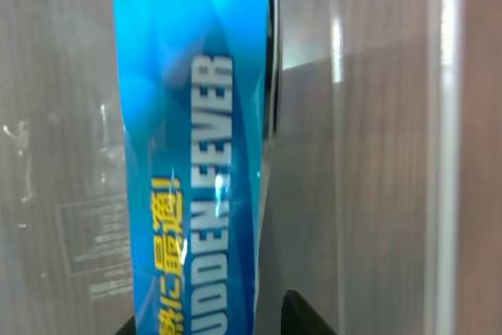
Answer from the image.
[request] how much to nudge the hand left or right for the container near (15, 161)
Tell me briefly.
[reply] 7.9 cm to the left or so.
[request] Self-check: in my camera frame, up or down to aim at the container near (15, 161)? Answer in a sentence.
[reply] I'd say up.
